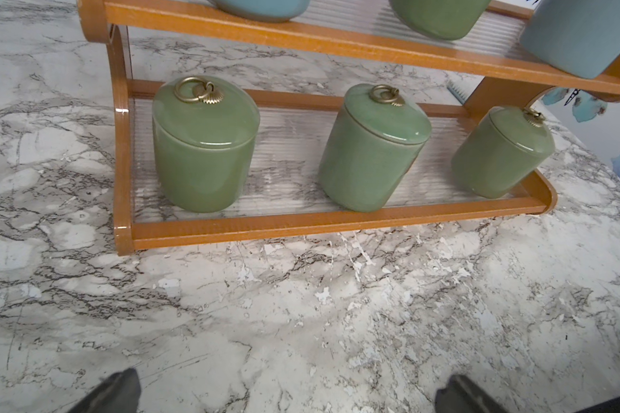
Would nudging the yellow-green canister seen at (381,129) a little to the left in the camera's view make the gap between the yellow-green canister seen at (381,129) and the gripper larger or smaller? Smaller
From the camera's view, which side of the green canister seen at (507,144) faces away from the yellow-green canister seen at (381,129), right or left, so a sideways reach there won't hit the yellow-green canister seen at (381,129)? Right
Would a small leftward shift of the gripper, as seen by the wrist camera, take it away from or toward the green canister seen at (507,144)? Away from
